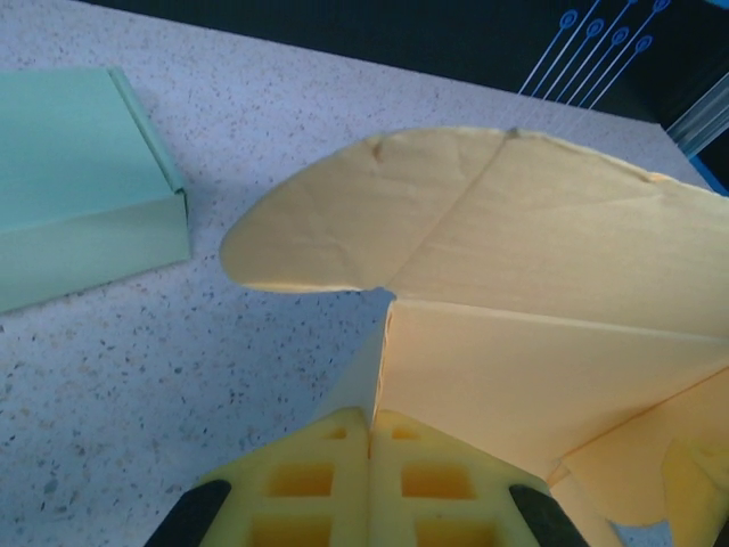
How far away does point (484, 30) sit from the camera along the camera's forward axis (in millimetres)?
428

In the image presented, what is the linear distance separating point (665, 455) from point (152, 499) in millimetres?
191

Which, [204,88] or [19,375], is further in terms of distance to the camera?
[204,88]

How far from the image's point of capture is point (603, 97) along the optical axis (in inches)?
20.97

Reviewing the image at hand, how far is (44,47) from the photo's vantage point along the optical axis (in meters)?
0.297

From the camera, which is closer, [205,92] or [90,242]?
[90,242]

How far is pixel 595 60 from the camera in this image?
486mm

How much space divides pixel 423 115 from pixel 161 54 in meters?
0.222

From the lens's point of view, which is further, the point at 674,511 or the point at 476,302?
the point at 674,511

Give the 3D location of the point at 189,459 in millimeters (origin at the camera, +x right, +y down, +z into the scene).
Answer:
(-75, 80, 189)

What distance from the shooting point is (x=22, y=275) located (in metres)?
0.189

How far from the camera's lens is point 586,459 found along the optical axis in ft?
0.614

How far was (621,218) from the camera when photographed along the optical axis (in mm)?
76

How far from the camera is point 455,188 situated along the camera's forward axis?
66mm

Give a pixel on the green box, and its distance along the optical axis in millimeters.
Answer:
[80, 171], 202 millimeters

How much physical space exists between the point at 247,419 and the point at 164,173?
4.96 inches

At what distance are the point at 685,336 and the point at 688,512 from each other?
0.052 m

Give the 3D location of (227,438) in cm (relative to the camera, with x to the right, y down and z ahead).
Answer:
(-6.2, 7.4, 19.9)
